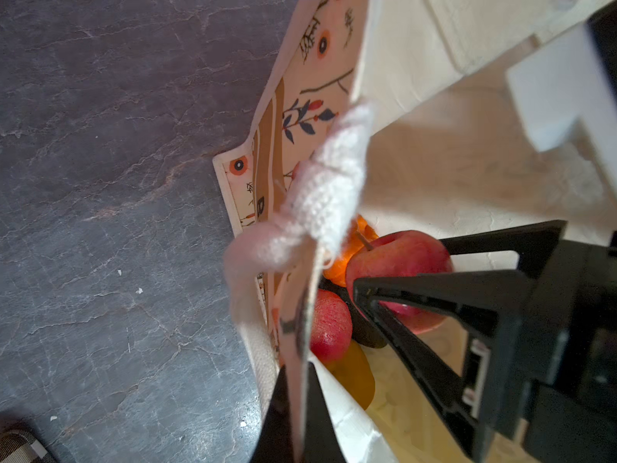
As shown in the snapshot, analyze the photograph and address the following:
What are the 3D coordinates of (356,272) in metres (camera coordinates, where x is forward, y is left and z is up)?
(0.168, -0.030, -0.025)

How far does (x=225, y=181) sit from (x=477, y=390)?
0.297 meters

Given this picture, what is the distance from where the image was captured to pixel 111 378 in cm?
26.6

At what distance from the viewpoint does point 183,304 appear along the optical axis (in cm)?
29.2

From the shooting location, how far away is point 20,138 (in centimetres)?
27.2

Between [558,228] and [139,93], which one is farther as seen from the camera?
[139,93]

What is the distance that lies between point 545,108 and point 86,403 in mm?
404

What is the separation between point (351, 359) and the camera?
271 millimetres

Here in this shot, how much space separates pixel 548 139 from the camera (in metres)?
0.088

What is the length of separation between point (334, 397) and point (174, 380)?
24.7 cm

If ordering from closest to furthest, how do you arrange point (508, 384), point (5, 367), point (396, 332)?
1. point (508, 384)
2. point (396, 332)
3. point (5, 367)

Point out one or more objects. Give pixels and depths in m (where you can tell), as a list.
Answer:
- red apple (398, 261): 0.150 m
- white rope handle (325, 191)

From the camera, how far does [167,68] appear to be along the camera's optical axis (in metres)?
0.321

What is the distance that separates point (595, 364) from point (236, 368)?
0.982 feet

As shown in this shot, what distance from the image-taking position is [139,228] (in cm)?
29.0

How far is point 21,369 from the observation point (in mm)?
248

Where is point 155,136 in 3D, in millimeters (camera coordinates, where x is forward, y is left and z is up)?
(307, 187, 108)

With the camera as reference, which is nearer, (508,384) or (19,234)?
(508,384)
